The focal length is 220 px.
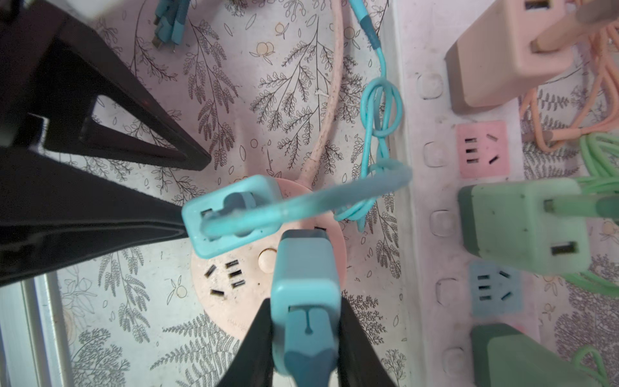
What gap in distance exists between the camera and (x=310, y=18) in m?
0.17

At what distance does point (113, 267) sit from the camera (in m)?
0.17

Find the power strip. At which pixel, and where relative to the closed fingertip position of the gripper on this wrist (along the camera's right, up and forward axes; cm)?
(421, 201), offset (7.7, 4.3, 4.7)

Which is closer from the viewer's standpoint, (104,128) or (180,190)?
(104,128)

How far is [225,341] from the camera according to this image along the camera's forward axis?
0.17 m

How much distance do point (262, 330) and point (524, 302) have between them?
174mm

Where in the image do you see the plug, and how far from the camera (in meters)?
(306, 268), 0.083 meters

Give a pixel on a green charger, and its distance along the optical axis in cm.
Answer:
(525,224), 9.9 cm

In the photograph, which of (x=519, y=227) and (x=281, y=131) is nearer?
(x=519, y=227)

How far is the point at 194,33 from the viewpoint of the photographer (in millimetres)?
168

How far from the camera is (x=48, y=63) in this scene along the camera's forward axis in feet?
0.28

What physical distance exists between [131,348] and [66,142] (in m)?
0.15

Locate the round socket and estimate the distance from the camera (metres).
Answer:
[241,302], 0.135 metres

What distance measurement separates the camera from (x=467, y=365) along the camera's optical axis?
0.14 metres

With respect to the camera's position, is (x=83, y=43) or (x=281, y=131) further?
(x=281, y=131)

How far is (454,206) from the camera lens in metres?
0.14

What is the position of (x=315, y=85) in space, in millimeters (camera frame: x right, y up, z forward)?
(7, 76, 170)

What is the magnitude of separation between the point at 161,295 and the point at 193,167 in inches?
3.87

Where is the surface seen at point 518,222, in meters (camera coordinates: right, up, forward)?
(0.101, -0.015, 0.103)

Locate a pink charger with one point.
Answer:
(513, 56)

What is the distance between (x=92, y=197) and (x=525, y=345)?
214 millimetres

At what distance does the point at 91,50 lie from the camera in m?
0.09
